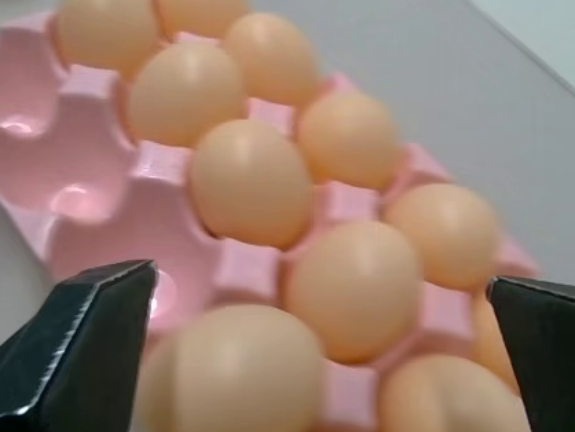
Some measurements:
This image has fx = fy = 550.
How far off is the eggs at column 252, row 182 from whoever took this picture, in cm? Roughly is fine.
17

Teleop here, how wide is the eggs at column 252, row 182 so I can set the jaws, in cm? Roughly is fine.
4

